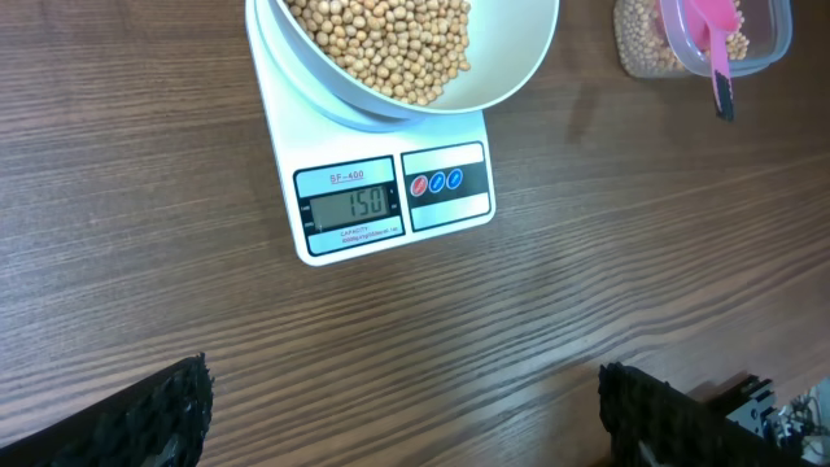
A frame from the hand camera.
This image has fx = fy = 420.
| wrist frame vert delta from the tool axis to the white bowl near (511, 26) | up: 7.4cm |
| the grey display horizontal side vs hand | left |
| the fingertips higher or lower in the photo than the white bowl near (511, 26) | lower |
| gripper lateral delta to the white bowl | right: 6.0cm |
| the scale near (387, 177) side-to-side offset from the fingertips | left: 1.9cm |
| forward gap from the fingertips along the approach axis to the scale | 20.0cm |
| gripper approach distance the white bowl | 22.1cm |
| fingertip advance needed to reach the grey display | 18.5cm |
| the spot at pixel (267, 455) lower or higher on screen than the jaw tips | lower |
